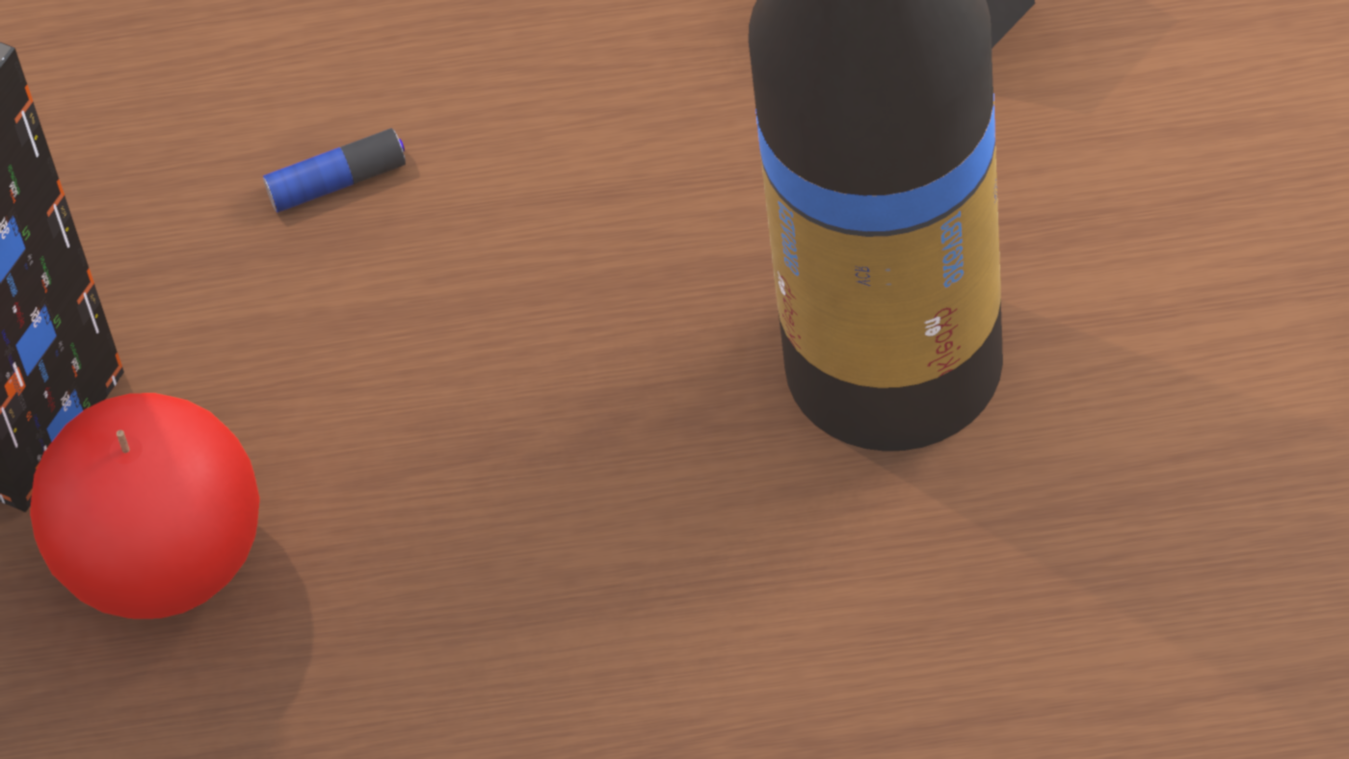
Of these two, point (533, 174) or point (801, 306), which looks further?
point (533, 174)

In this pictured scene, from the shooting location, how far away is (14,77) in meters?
1.413

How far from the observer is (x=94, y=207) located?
1604 mm

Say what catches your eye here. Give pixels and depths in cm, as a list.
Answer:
- battery (334, 170): 158.8 cm

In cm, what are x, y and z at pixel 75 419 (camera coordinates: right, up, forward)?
(-20.0, -1.3, 148.1)

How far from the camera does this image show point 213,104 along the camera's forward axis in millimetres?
1625

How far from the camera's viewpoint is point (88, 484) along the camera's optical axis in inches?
57.34

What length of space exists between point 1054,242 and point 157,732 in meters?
0.358

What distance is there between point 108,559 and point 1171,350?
372mm

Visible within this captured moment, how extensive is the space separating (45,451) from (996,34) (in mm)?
380

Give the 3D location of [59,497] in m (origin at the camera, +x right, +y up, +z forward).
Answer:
(-0.203, -0.039, 1.461)

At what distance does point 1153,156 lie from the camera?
5.176ft

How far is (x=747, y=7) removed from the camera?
5.347 ft

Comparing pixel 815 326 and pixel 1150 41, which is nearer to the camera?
pixel 815 326

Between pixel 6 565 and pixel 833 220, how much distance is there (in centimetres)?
32.3

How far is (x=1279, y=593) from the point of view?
1.475 m

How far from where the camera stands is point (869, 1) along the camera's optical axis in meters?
1.339
